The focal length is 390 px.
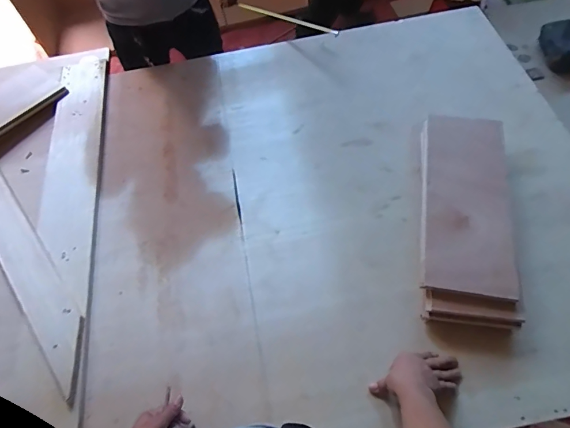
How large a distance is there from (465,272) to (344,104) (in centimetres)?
61.3

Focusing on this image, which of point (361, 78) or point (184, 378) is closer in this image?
point (184, 378)

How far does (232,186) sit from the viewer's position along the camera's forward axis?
104.5 cm

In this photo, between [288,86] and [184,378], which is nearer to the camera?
[184,378]

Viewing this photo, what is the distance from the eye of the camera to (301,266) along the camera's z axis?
924mm

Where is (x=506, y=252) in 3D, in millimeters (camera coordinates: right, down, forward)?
(471, 82, 836)

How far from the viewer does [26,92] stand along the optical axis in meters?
1.19

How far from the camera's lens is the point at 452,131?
97.7 cm

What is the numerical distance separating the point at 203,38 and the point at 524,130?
3.986ft

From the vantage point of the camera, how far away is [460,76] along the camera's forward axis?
1194 millimetres

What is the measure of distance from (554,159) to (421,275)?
0.52m

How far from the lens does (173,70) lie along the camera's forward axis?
129.0cm

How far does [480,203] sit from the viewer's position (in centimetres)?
88.7

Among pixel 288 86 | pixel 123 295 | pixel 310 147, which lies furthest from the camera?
pixel 288 86

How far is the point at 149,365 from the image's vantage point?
0.83 metres

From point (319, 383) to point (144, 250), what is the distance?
516mm

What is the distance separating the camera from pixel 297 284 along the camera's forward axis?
0.90 metres

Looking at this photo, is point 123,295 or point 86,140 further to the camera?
point 86,140

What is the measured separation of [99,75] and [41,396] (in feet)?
3.13

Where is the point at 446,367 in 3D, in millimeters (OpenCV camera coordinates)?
(319, 301, 773)

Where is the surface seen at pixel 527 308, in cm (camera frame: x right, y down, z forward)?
(51.2, 20.0, 83.0)

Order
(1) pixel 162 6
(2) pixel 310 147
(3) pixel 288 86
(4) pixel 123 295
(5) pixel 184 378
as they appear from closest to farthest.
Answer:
(5) pixel 184 378
(4) pixel 123 295
(2) pixel 310 147
(3) pixel 288 86
(1) pixel 162 6

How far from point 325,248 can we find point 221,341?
0.32 metres
